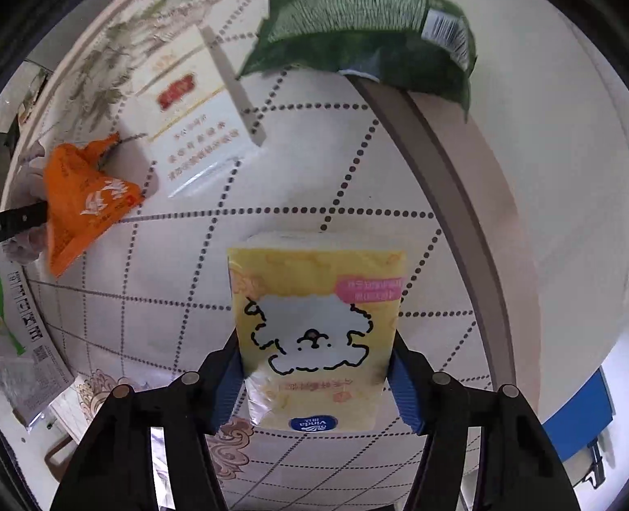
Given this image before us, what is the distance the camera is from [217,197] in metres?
0.12

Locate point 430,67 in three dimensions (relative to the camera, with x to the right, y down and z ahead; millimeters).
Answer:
(56, -92, 87)

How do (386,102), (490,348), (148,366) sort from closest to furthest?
(386,102), (490,348), (148,366)

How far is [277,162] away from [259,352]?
0.286ft

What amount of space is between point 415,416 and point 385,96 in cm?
13.9

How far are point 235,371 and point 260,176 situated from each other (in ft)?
0.29

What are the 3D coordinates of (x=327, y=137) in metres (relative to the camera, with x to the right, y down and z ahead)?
(0.006, -0.058, 0.113)

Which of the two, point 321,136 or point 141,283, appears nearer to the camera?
point 321,136

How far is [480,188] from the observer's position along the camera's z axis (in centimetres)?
11.2

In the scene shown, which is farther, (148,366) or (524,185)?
(148,366)

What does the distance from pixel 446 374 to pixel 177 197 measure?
0.15 m

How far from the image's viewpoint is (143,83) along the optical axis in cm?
10.8

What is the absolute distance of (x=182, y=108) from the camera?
0.11 meters

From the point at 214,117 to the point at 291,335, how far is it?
4.51 inches

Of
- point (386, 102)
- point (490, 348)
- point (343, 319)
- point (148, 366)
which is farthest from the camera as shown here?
point (148, 366)

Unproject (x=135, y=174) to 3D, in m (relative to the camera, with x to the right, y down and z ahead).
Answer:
(-0.112, -0.051, 0.122)

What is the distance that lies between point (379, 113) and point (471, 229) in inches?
3.07

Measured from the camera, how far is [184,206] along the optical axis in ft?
0.41

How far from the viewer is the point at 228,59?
104 millimetres

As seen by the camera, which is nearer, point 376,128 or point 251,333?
point 251,333

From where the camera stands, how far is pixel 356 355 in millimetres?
85

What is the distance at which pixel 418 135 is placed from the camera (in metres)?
0.11

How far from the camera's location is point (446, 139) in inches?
4.26
